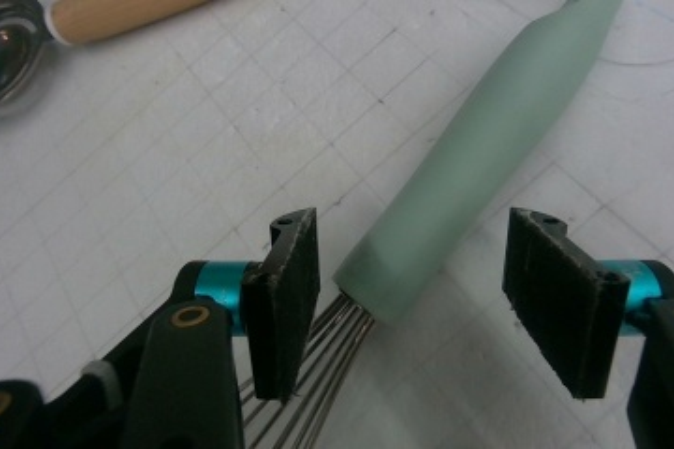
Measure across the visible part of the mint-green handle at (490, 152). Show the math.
Actual span ≈ 2.2 cm
Edge pixels: (452, 124), (513, 170)
Apparent span = √((513 - 452)² + (170 - 124)²) = 76 px
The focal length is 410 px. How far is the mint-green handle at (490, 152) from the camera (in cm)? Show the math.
Depth = focal length · actual span / apparent span = 410 · 2.2 / 76 = 11.9 cm
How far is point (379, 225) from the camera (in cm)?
9.7
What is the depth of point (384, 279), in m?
0.10
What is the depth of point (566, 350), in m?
0.07
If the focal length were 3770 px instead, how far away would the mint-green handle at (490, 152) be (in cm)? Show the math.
Depth = focal length · actual span / apparent span = 3770 · 2.2 / 76 = 109.1 cm
